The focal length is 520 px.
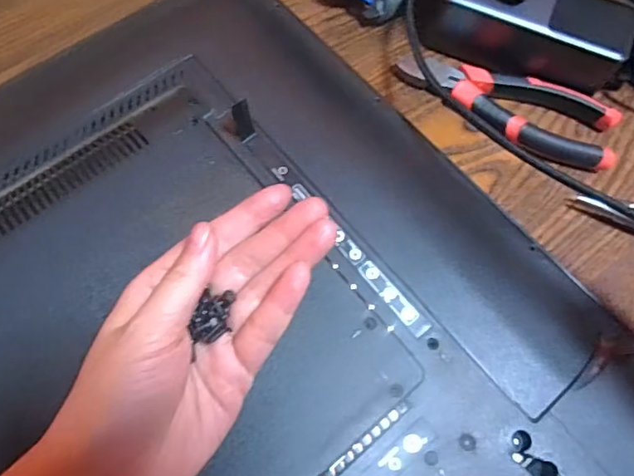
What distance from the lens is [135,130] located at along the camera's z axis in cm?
28.3

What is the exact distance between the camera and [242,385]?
0.709 ft

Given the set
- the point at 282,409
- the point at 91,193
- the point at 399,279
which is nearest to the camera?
the point at 282,409

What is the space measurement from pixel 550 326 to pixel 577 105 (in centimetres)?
17.6

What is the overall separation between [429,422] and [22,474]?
0.181 meters

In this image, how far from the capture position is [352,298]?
0.858ft

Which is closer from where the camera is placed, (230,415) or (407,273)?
(230,415)

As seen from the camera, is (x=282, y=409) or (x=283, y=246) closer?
(x=283, y=246)

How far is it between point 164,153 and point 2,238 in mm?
91

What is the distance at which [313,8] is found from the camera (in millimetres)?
408

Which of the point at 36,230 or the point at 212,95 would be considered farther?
the point at 212,95

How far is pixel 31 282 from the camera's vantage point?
0.245 m

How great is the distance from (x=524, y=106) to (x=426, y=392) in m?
0.236

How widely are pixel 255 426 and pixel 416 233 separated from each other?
0.140 m

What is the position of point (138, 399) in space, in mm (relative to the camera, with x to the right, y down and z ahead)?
(-65, 58, 186)

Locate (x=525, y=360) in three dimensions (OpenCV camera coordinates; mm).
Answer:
(107, 63, 282)

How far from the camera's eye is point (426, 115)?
1.261 feet

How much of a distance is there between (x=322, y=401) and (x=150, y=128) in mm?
170

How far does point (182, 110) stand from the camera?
0.289 m

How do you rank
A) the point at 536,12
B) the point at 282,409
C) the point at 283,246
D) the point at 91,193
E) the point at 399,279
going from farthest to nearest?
the point at 536,12
the point at 399,279
the point at 91,193
the point at 282,409
the point at 283,246

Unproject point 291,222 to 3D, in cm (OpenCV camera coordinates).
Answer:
(-1.1, -0.7, 21.3)

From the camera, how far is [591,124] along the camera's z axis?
1.271 ft

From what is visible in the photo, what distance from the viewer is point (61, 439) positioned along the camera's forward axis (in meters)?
0.190
